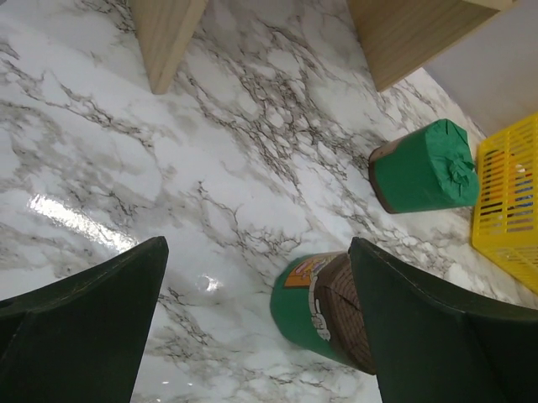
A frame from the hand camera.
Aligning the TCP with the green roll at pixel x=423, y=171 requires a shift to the right.
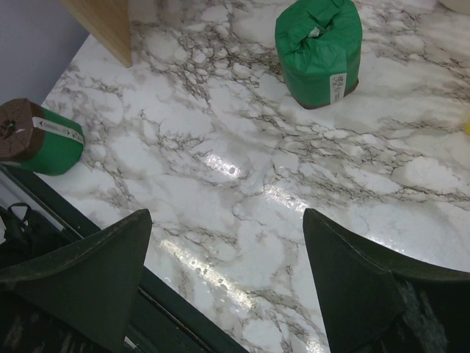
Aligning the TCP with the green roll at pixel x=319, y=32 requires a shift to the right.
